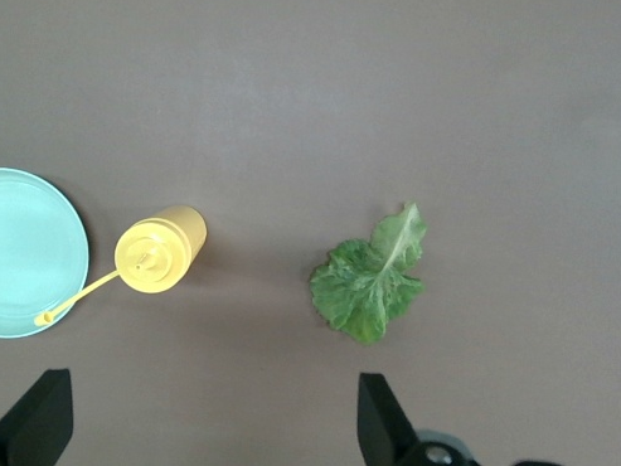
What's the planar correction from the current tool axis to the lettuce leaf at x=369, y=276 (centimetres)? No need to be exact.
Move the gripper 15 centimetres to the right and 7 centimetres down.
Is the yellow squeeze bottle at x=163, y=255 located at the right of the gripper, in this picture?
No.
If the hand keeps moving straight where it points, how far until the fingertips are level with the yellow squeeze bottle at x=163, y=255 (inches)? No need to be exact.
The yellow squeeze bottle at x=163, y=255: 10 inches.
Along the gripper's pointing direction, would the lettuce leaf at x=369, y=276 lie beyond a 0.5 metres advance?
No.
